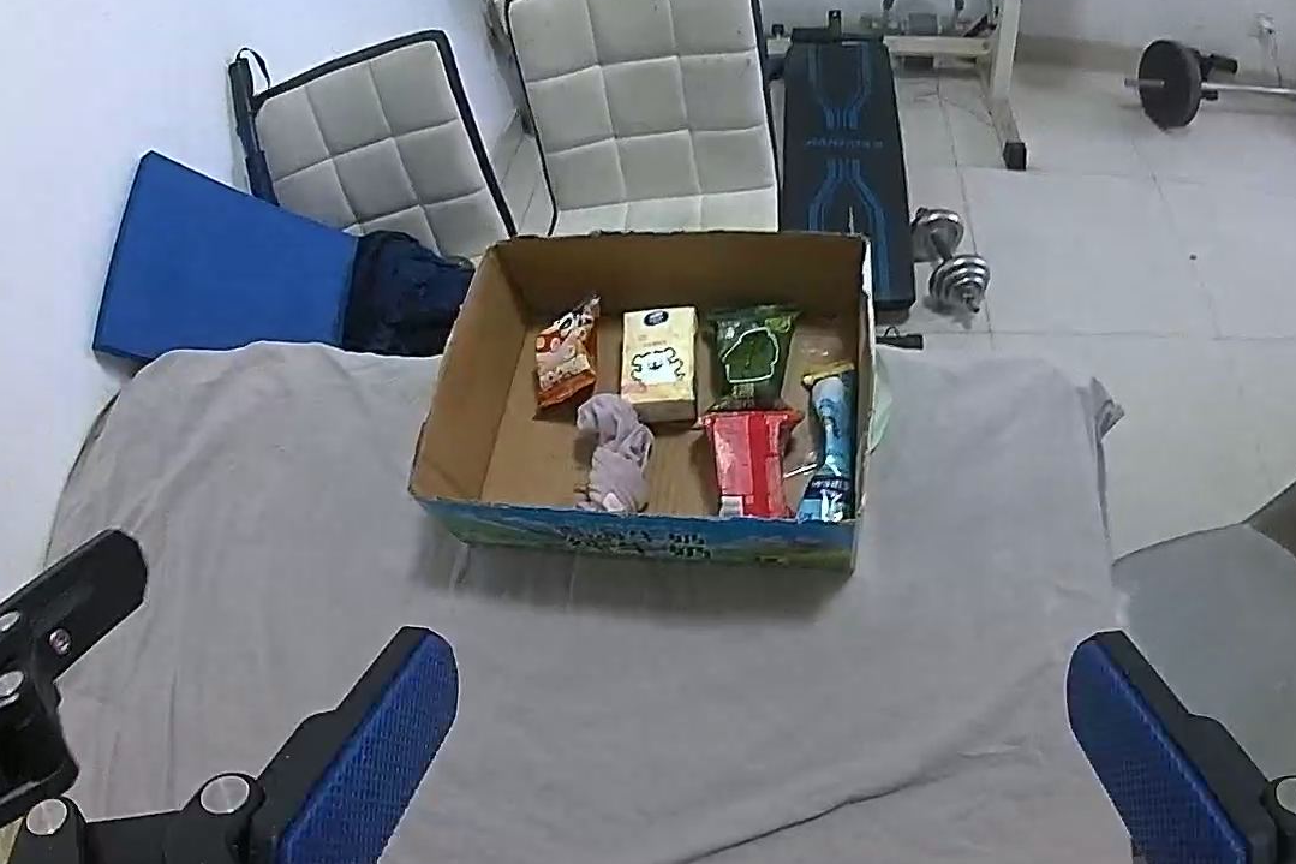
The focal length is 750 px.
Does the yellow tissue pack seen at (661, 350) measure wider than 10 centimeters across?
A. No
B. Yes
A.
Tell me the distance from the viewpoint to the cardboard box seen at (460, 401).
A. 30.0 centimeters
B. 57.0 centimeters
B.
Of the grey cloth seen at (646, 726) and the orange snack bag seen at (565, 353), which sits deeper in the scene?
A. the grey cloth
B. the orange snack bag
B.
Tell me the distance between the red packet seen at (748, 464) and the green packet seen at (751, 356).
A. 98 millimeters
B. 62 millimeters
A.
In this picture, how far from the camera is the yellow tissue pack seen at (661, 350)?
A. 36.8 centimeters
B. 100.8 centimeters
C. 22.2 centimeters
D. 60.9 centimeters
D.
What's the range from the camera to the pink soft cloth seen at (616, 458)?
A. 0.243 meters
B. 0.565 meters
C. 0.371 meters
B.
